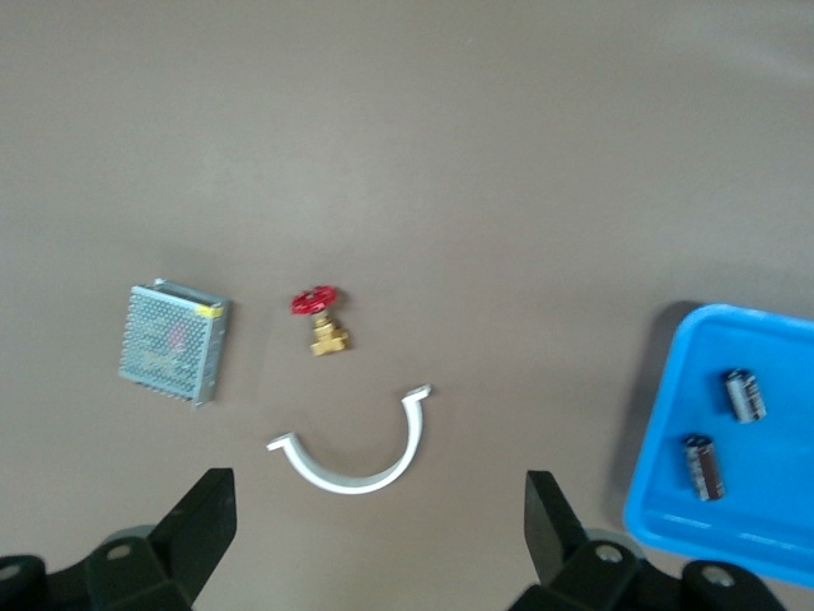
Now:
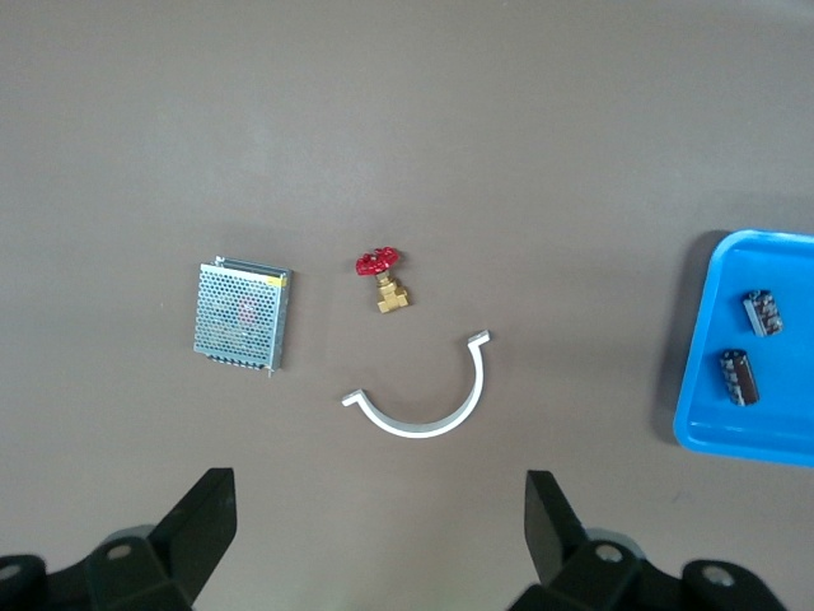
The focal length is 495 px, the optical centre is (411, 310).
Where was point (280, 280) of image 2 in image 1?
[212, 311]
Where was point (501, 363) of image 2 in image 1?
[442, 421]
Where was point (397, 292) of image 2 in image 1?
[334, 334]
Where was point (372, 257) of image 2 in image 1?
[308, 296]
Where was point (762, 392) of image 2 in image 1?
[730, 487]
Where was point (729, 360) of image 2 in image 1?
[692, 447]
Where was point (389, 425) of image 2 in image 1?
[317, 476]
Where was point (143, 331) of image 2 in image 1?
[75, 347]
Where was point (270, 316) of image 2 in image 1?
[199, 346]
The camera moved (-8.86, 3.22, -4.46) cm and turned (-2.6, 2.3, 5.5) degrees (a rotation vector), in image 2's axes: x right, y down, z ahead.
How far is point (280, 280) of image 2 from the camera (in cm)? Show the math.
In image 1: (212, 311)
Lens distortion: small
With the camera's turn undone = (212, 311) rotated by (2.6, -2.3, -5.5) degrees = (188, 309)
Disparity in x = 188 − 280 = -92 px
Pixels from centre = 188 − 411 = -223 px
Depth = (focal length × move right − pixels from centre × move ahead) / disparity = (495 × (-8.86) − (-223) × (-4.46)) / (-92) = (-4385.7 − 994.58) / (-92) = -5380.28 / (-92) = 58.5 cm
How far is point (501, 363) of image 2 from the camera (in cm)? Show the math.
In image 1: (442, 421)
Lens distortion: small
With the camera's turn undone = (442, 421) rotated by (2.6, -2.3, -5.5) degrees = (431, 395)
Disparity in x = 431 − 501 = -70 px
Pixels from centre = 431 − 411 = 20 px
Depth = (focal length × move right − pixels from centre × move ahead) / disparity = (495 × (-8.86) − 20 × (-4.46)) / (-70) = (-4385.7 − (-89.2)) / (-70) = -4296.5 / (-70) = 61.4 cm
